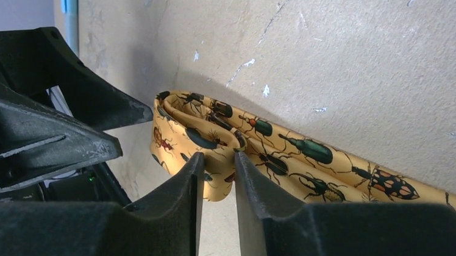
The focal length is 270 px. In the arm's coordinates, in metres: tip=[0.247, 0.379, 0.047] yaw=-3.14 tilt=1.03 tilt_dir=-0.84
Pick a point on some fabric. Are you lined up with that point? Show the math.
Fabric: at (320, 172)
Spot straight below the gripper: (219, 157)
Error right in the image ≈ 0.046 m
Error up in the image ≈ -0.004 m
Image right, in the arm's axes = (cos(yaw), sin(yaw)) = (cos(-3.14), sin(-3.14)) = (-1.000, -0.002)
Image up, in the arm's axes = (-sin(yaw), cos(yaw)) = (0.002, -1.000)
Move = error right × image right + error up × image up = 0.046 × (-1.000, -0.002) + (-0.004) × (0.002, -1.000) = (-0.046, 0.004) m
Target = tip + move = (0.247, 0.379) + (-0.046, 0.004) = (0.201, 0.383) m
Length of the move = √((-0.046)² + 0.004²) = 0.046 m
Lined up (within 0.02 m)? 0.046 ≥ 0.02, so no
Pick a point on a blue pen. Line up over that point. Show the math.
Blue pen: at (71, 19)
Spot straight below the gripper: (219, 157)
Error right in the image ≈ -0.338 m
Error up in the image ≈ 0.127 m
Image right, in the arm's axes = (cos(yaw), sin(yaw)) = (cos(-3.14), sin(-3.14)) = (-1.000, -0.002)
Image up, in the arm's axes = (-sin(yaw), cos(yaw)) = (0.002, -1.000)
Move = error right × image right + error up × image up = -0.338 × (-1.000, -0.002) + 0.127 × (0.002, -1.000) = (0.338, -0.126) m
Target = tip + move = (0.247, 0.379) + (0.338, -0.126) = (0.585, 0.253) m
Length of the move = √(0.338² + (-0.126)²) = 0.361 m
Lined up before the move (within 0.02 m)? 0.361 ≥ 0.02, so no
